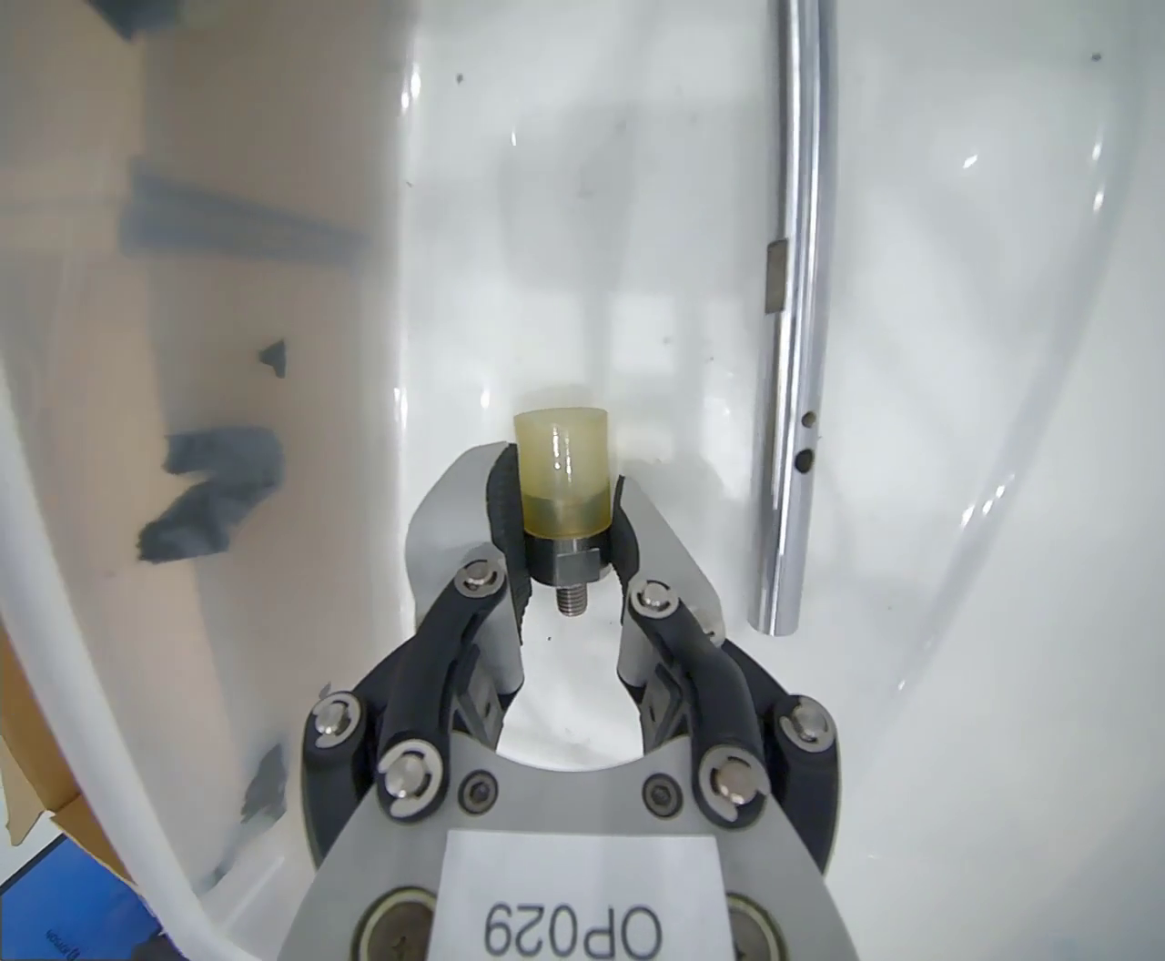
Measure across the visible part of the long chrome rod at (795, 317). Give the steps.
Real span ~ 1.3 cm
Endpoints: (772, 317), (825, 319)
Apparent span = sqrt((825 - 772)**2 + (319 - 317)**2) = 53 px
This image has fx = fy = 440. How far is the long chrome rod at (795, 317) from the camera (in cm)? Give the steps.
Depth = focal length * real span / apparent span = 440 * 1.3 / 53 = 10.8 cm
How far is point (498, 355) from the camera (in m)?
0.130
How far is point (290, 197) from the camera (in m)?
0.096
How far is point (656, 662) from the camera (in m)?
0.083
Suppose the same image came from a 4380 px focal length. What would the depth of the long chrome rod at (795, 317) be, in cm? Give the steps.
Depth = focal length * real span / apparent span = 4380 * 1.3 / 53 = 107.4 cm
